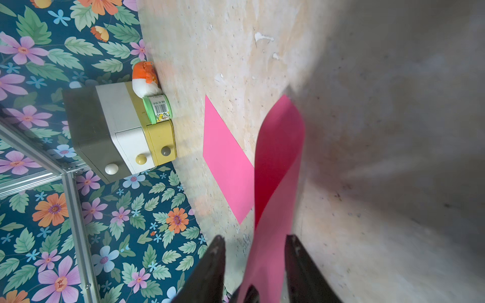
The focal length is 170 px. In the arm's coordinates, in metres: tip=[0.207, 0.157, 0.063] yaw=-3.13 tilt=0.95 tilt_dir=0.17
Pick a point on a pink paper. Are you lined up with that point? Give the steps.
Pink paper: at (229, 165)
Going straight down, the gripper lands at: (316, 195)
Offset right in the picture ≈ -0.127 m
Offset up in the picture ≈ -0.058 m, ignoring height (the point only appears above the landing spot because of the viewpoint)
Picture right, in the arm's axes = (cos(yaw), sin(yaw)) = (cos(-3.13), sin(-3.13)) = (-1.000, -0.012)
Picture up, in the arm's axes = (-sin(yaw), cos(yaw)) = (0.012, -1.000)
Move = offset right × picture right + offset up × picture up = -0.127 × (-1.000, -0.012) + (-0.058) × (0.012, -1.000) = (0.126, 0.060) m
Target = tip + move = (0.207, 0.157) + (0.126, 0.060) = (0.333, 0.217) m
Length of the move = √(0.126² + 0.060²) = 0.140 m
Lined up (within 0.02 m)? 0.140 ≥ 0.02, so no
